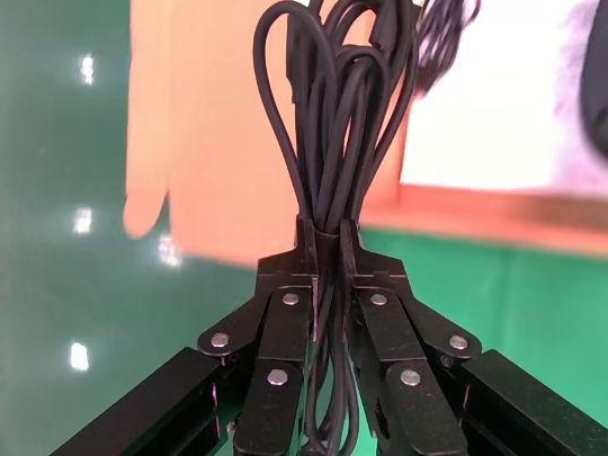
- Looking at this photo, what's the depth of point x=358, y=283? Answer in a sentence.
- It's roughly 131 millimetres from the lens.
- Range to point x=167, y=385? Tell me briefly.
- Estimated at 93 millimetres.
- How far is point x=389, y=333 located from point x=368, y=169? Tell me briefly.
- Around 61 millimetres.
